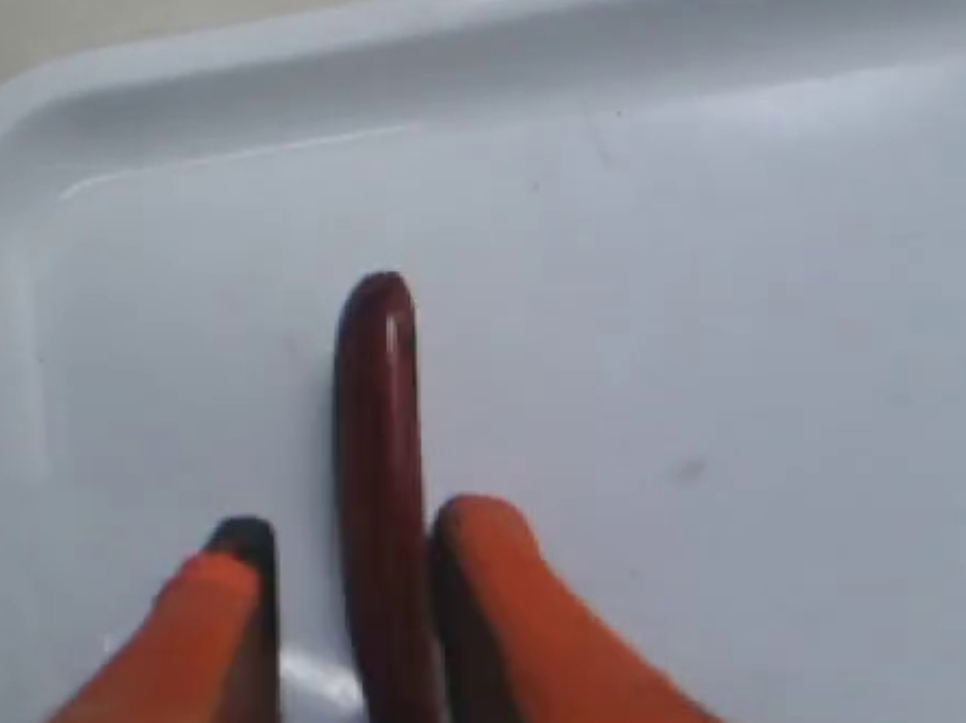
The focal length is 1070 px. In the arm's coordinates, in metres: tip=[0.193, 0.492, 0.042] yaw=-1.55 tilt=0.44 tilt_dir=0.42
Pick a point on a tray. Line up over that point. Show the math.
Tray: pixel (745, 263)
Where the gripper would land: (388, 568)
Gap right in the image: about 0.050 m
Gap up in the image: about 0.043 m
Image right, in the arm's axes = (cos(yaw), sin(yaw)) = (cos(-1.55), sin(-1.55)) = (0.021, -1.000)
Image up, in the arm's axes = (-sin(yaw), cos(yaw)) = (1.000, 0.021)
Move = gap right * image right + gap up * image up = 0.050 * (0.021, -1.000) + 0.043 * (1.000, 0.021) = (0.044, -0.049) m
New position = tip + move = (0.193, 0.492) + (0.044, -0.049) = (0.237, 0.443) m
Distance to move = sqrt(0.044^2 + (-0.049)^2) = 0.066 m
Lined up already (within 0.02 m)? 0.066 >= 0.02, so no
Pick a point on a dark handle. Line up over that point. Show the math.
Dark handle: pixel (378, 415)
Where the gripper would land: (388, 568)
Gap right in the image: about -0.002 m
Gap up in the image: about 0.021 m
Image right, in the arm's axes = (cos(yaw), sin(yaw)) = (cos(-1.55), sin(-1.55)) = (0.021, -1.000)
Image up, in the arm's axes = (-sin(yaw), cos(yaw)) = (1.000, 0.021)
Move = gap right * image right + gap up * image up = -0.002 * (0.021, -1.000) + 0.021 * (1.000, 0.021) = (0.021, 0.002) m
New position = tip + move = (0.193, 0.492) + (0.021, 0.002) = (0.214, 0.494) m
Distance to move = sqrt(0.021^2 + 0.002^2) = 0.021 m
Lined up already (within 0.02 m)? 0.021 >= 0.02, so no
